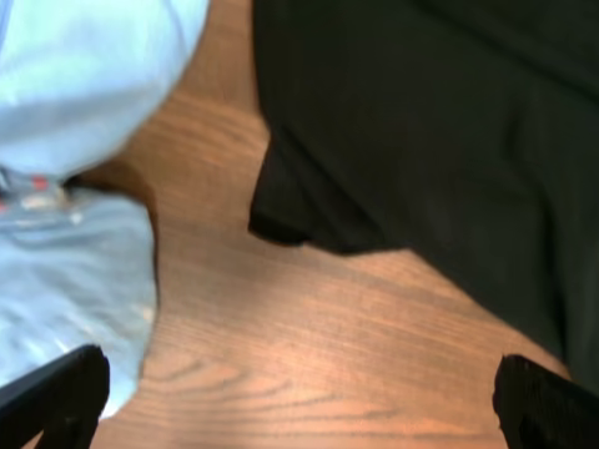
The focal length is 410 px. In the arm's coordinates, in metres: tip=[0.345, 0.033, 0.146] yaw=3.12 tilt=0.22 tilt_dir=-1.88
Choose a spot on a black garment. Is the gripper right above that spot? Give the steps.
Black garment: pixel (484, 120)
Going straight down, the gripper lands at: (286, 220)
Gap right in the image ≈ 0.116 m
Gap up in the image ≈ 0.061 m
Image right, in the arm's axes = (cos(yaw), sin(yaw)) = (cos(3.12), sin(3.12)) = (-1.000, 0.022)
Image up, in the arm's axes = (-sin(yaw), cos(yaw)) = (-0.022, -1.000)
Move = gap right × image right + gap up × image up = 0.116 × (-1.000, 0.022) + 0.061 × (-0.022, -1.000) = (-0.117, -0.058) m
Target = tip + move = (0.345, 0.033) + (-0.117, -0.058) = (0.228, -0.025) m
Length of the move = √((-0.117)² + (-0.058)²) = 0.131 m
Lined up (within 0.02 m)? 0.131 ≥ 0.02, so no
